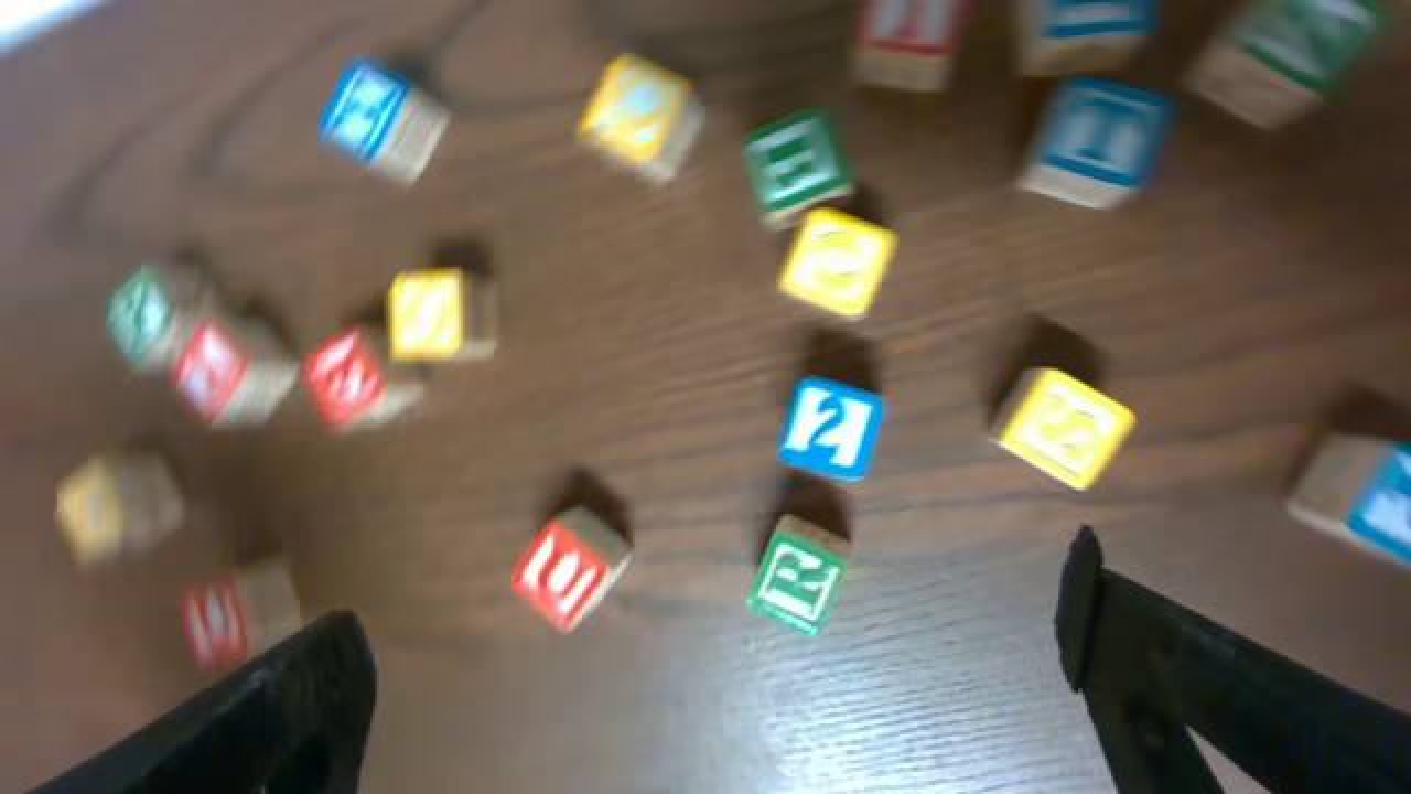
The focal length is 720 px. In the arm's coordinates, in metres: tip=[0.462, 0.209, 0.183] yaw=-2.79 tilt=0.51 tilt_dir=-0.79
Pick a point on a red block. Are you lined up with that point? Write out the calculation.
Red block: at (569, 567)
Going straight down, the gripper lands at: (810, 500)
Offset right in the image ≈ -0.087 m
Offset up in the image ≈ -0.026 m
Image right, in the arm's axes = (cos(yaw), sin(yaw)) = (cos(-2.79), sin(-2.79)) = (-0.939, -0.344)
Image up, in the arm's axes = (-sin(yaw), cos(yaw)) = (0.344, -0.939)
Move = offset right * image right + offset up * image up = -0.087 * (-0.939, -0.344) + (-0.026) * (0.344, -0.939) = (0.073, 0.054) m
Target = tip + move = (0.462, 0.209) + (0.073, 0.054) = (0.535, 0.263) m
Length of the move = sqrt(0.073^2 + 0.054^2) = 0.091 m
Lined up (within 0.02 m)? 0.091 >= 0.02, so no
